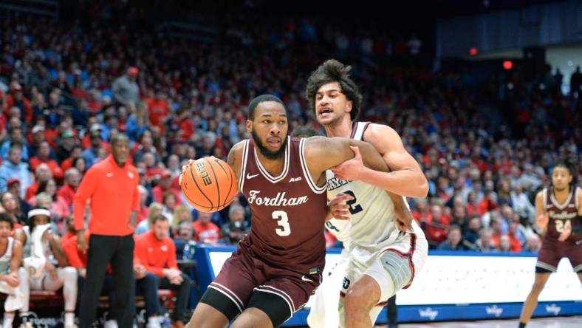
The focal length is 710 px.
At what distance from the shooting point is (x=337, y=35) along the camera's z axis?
2272 cm

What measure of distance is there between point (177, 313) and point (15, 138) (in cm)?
367

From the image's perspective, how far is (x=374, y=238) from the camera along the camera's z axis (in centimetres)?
451

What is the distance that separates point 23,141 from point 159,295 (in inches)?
140

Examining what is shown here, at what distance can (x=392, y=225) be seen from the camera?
14.8ft

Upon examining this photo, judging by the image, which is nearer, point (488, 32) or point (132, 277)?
point (132, 277)

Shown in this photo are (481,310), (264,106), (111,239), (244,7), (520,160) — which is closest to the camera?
(264,106)

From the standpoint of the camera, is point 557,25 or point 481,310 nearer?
point 481,310

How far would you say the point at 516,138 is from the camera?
73.6 ft

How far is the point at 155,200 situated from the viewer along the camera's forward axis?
33.9 ft

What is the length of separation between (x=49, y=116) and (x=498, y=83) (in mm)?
16908

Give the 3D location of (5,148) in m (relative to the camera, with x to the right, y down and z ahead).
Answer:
(-3.94, -0.22, 9.79)

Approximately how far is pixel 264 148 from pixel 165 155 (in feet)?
26.1

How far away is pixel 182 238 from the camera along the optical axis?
29.6ft

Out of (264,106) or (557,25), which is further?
(557,25)

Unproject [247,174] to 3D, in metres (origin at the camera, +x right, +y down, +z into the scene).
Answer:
(-0.25, 0.06, 4.04)

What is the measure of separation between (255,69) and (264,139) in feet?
48.3

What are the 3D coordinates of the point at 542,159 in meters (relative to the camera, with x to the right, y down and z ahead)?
(6.66, -0.13, 18.77)

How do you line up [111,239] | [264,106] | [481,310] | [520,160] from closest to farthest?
[264,106] < [111,239] < [481,310] < [520,160]

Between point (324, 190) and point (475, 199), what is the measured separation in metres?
9.99

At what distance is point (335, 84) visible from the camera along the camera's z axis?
4.58m

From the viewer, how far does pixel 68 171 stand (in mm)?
9320

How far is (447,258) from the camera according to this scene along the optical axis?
930 cm
